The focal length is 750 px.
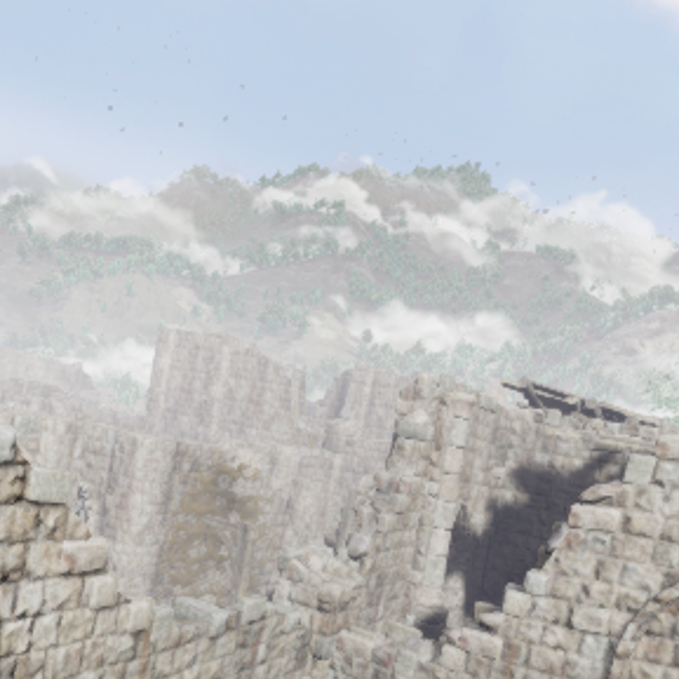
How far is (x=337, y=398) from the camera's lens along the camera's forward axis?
53727mm

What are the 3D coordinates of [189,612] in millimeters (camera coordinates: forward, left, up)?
(10681, 2285, -4155)

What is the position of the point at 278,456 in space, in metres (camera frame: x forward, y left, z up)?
(37.00, 3.14, -6.10)

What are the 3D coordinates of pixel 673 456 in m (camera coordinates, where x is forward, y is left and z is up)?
(12.01, -5.11, -1.94)

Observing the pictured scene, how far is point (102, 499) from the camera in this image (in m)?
23.1

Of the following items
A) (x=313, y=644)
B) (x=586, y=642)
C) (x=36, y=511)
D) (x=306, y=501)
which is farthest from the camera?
(x=306, y=501)

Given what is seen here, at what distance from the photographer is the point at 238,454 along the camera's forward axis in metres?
26.0

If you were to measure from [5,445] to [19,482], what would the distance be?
1.59 feet

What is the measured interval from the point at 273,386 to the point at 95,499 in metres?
22.4

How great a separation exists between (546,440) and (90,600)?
1697cm

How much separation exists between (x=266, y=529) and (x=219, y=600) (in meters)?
3.60

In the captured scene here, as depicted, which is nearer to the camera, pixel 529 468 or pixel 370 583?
pixel 370 583

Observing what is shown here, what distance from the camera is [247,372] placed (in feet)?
152

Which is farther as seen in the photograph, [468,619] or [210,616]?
[468,619]

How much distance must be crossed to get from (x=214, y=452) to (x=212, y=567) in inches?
164

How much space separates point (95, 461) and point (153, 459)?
8.53ft

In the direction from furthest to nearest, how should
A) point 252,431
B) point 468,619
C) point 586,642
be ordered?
point 252,431, point 468,619, point 586,642

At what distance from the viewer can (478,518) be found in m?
22.0

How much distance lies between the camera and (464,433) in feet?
59.6

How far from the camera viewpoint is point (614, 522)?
12107 millimetres

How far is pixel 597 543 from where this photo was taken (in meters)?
12.2

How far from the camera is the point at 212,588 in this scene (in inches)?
997
